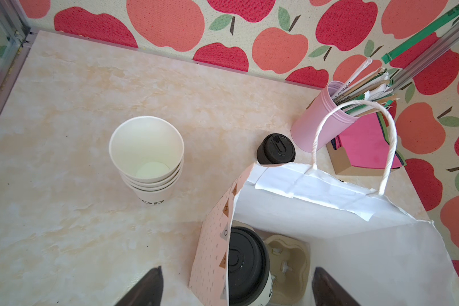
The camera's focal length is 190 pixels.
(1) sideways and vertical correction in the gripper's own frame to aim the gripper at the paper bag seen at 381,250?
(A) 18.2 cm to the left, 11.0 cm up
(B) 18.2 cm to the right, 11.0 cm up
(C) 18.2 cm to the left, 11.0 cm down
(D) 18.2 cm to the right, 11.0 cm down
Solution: (D) 18.2 cm to the right, 11.0 cm down
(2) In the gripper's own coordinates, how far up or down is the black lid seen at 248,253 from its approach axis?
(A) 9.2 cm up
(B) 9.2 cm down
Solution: (B) 9.2 cm down
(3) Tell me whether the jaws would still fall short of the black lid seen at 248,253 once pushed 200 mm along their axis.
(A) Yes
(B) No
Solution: (B) No
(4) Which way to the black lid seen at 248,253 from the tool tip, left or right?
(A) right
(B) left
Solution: (A) right
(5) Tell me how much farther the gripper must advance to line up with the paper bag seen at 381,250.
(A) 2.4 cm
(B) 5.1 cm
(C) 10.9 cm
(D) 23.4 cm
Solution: (C) 10.9 cm
